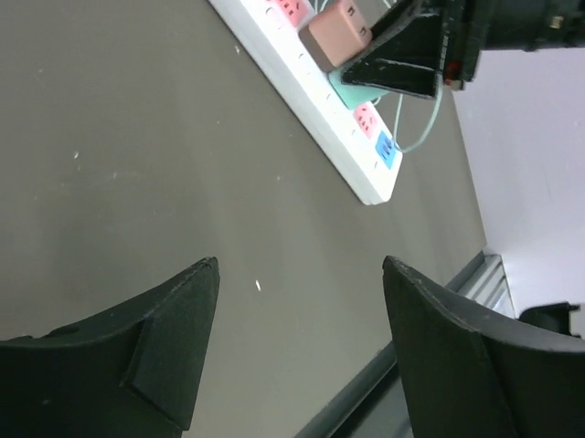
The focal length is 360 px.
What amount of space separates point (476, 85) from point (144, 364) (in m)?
0.769

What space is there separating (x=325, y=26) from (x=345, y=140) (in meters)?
0.094

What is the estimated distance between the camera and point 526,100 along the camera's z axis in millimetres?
637

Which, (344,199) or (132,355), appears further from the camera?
(344,199)

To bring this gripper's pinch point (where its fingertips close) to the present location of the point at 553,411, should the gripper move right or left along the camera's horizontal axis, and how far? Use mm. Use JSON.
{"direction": "right", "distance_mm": 38}

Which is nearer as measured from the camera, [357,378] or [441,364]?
[441,364]

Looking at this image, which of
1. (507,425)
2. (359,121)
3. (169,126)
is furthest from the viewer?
(359,121)

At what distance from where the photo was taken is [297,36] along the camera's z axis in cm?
29.2

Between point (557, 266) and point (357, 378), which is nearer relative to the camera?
point (357, 378)

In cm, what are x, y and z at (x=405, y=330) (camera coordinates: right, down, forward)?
(3.5, 3.7, 11.7)

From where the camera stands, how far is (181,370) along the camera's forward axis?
105mm

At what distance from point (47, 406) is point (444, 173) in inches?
23.32

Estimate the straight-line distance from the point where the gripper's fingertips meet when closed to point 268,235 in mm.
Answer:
130

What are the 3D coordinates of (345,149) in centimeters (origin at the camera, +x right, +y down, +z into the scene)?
(4.4, -6.4, 32.5)

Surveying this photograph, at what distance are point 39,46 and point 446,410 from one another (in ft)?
0.776

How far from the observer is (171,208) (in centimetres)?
22.2

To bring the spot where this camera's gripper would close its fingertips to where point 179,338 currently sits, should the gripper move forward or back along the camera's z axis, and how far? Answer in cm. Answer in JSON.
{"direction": "back", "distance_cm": 4.6}

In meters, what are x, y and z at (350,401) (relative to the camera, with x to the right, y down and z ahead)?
(0.049, 0.167, 0.326)

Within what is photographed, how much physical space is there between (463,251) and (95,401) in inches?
23.97

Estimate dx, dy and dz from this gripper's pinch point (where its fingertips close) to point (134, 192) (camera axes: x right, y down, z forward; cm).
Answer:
(-9.5, -3.5, 5.7)

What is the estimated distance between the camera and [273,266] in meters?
0.277

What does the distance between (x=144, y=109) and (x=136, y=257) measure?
0.299 feet

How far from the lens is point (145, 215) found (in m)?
0.209

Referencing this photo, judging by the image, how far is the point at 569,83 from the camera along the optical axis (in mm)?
595

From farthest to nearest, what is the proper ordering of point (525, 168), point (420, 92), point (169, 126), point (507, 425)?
1. point (525, 168)
2. point (420, 92)
3. point (169, 126)
4. point (507, 425)

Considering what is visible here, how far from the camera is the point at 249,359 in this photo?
248mm

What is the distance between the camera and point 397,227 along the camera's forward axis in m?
0.430
